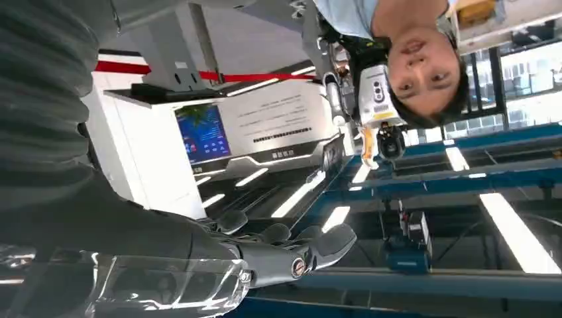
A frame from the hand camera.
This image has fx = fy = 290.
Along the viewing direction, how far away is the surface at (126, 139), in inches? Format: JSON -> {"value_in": 89.3}
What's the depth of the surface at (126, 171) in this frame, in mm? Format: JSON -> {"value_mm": 2247}
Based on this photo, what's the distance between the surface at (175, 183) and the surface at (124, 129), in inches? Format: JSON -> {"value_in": 24.9}
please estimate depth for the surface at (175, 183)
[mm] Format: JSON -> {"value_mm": 2607}
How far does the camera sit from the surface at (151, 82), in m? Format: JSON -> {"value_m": 1.122}
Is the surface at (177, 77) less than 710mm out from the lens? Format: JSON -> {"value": false}
